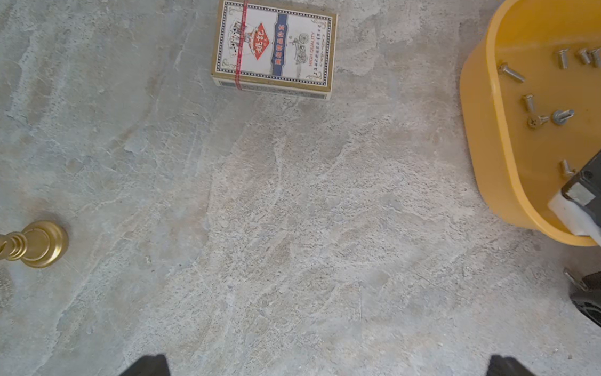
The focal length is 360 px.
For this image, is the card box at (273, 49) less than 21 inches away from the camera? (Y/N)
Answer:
Y.
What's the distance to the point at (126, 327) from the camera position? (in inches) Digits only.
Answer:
10.2
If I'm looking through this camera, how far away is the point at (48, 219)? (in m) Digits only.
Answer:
0.263
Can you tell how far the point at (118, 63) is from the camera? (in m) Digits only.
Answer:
0.272
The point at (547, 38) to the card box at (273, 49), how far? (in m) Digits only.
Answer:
0.226
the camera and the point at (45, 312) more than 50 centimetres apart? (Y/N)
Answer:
N.
